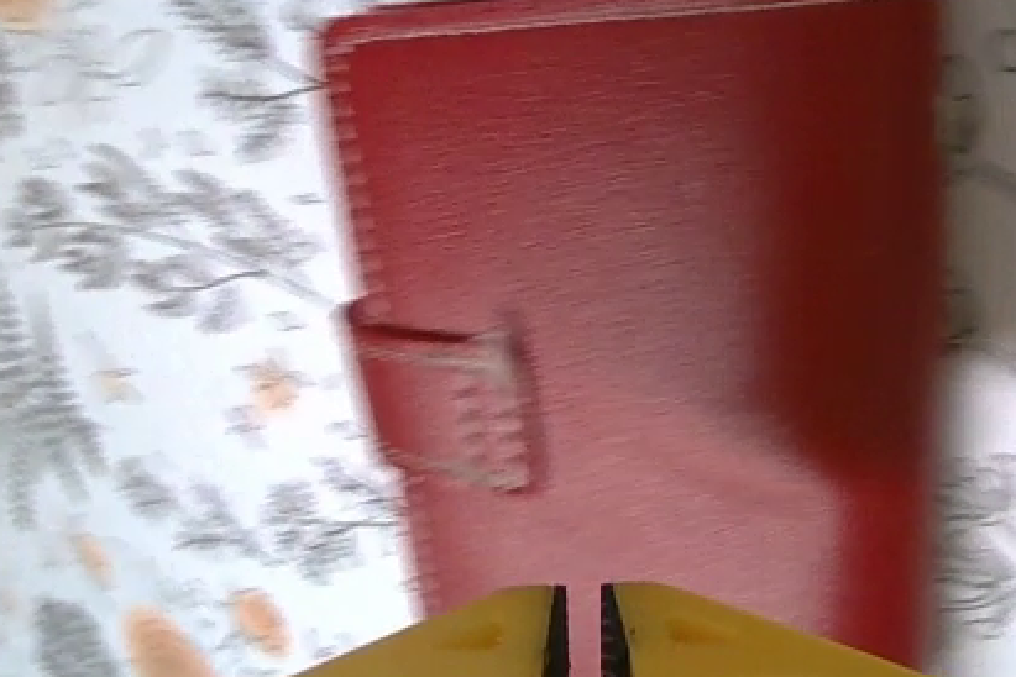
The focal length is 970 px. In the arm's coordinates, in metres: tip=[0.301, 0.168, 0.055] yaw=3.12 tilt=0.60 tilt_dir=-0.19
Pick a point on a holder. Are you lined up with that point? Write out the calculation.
Holder: at (643, 310)
Spot straight below the gripper: (706, 497)
Offset right in the image ≈ -0.008 m
Offset up in the image ≈ 0.022 m
Image right, in the arm's axes = (cos(yaw), sin(yaw)) = (cos(3.12), sin(3.12)) = (-1.000, 0.022)
Image up, in the arm's axes = (-sin(yaw), cos(yaw)) = (-0.022, -1.000)
Move = offset right · image right + offset up · image up = -0.008 · (-1.000, 0.022) + 0.022 · (-0.022, -1.000) = (0.008, -0.022) m
Goal = tip + move = (0.301, 0.168) + (0.008, -0.022) = (0.309, 0.146) m
Distance to move = √(0.008² + (-0.022)²) = 0.023 m
Lined up (within 0.02 m)? 0.023 ≥ 0.02, so no
